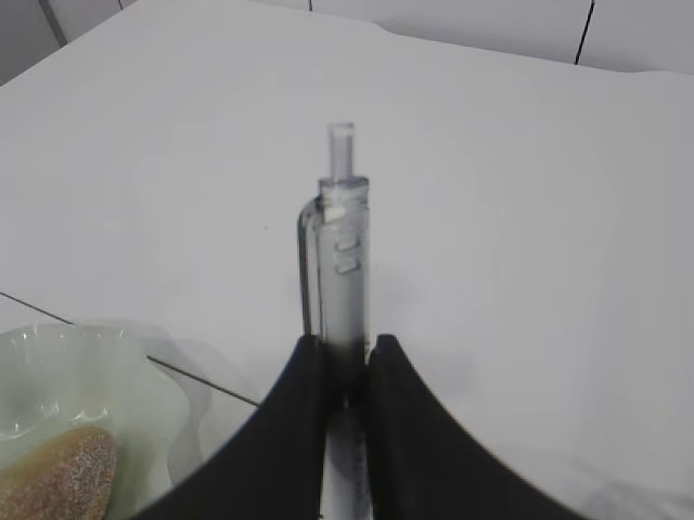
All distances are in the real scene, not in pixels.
The vector from the point at [654, 237] to the point at [9, 200] has a length of 65 centimetres.
The image puts the grey pen seen at [337, 254] at a depth of 11 centimetres.
Between the point at [667, 455] and the point at [321, 113], the one lying at greater depth is the point at [321, 113].
The depth at the point at [43, 230] is 54 centimetres.
